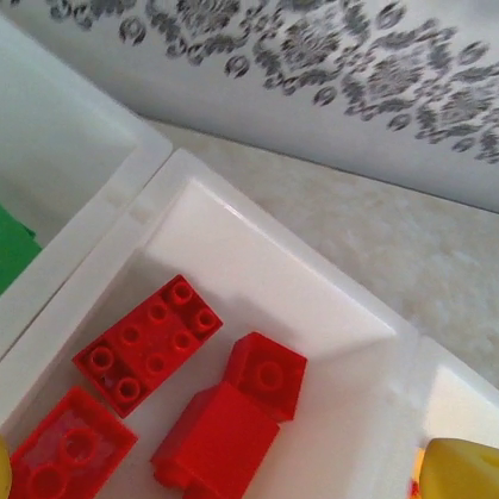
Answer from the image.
The forward offset of the translucent white tray located at (76, 298) from the gripper's fingertips along the approach axis is 5 cm.
To center on the translucent white tray located at (76, 298), the arm must translate left.
For the arm to point straight at the translucent white tray located at (76, 298), its up/down shift in the gripper's own frame is 1 cm up.
